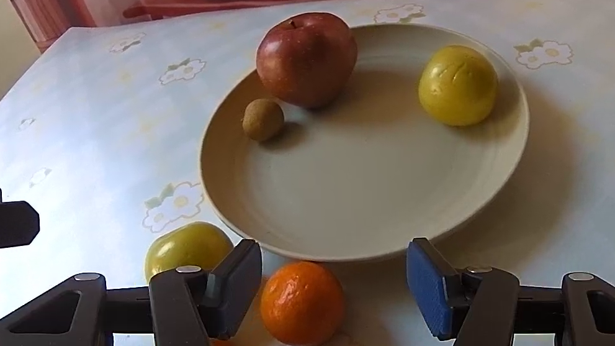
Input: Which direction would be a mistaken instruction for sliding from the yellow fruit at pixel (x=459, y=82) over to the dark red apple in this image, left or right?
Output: Right
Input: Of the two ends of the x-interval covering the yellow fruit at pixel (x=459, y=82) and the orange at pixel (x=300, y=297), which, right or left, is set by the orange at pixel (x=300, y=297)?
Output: Left
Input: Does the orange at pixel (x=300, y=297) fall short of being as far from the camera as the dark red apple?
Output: Yes
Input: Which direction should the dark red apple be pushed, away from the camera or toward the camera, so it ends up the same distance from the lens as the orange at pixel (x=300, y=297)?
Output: Toward the camera
